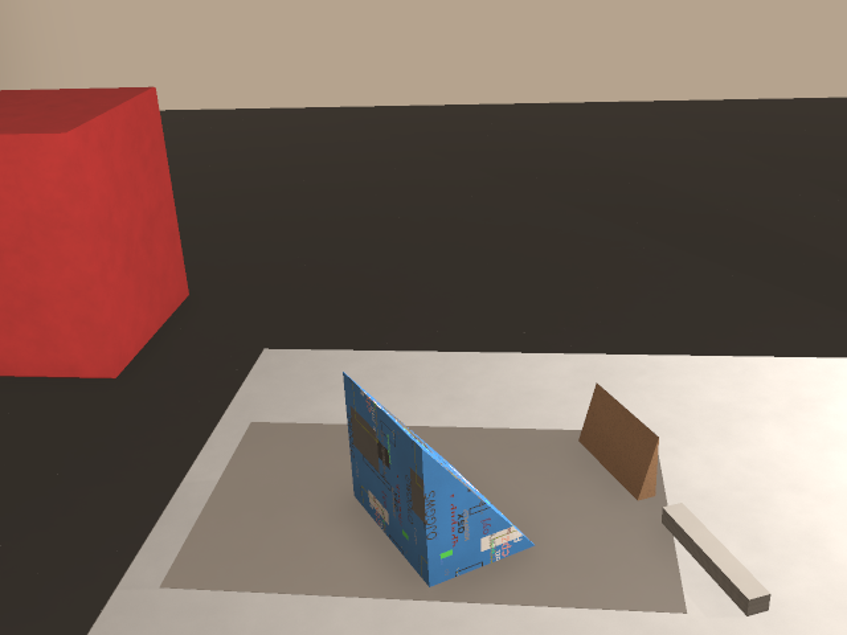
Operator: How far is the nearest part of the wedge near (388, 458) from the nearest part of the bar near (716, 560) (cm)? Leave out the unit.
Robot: 9.8
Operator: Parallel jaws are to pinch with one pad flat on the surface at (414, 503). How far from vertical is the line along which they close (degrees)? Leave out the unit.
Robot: 90
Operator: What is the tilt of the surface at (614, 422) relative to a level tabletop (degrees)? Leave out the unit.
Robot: 73
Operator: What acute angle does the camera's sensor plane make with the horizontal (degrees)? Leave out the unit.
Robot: 66
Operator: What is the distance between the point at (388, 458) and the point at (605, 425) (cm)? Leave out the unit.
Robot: 20.8
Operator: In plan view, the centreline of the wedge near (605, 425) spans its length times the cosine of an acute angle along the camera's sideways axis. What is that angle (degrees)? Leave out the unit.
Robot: 70
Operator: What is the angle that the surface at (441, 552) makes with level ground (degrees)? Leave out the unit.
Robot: 90
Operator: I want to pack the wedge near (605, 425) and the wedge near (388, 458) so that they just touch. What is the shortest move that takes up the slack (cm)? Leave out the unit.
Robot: 9.7
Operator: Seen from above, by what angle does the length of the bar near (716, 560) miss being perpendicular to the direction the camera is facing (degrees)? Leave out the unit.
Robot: 72
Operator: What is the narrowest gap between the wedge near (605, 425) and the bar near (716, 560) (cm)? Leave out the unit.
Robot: 3.0
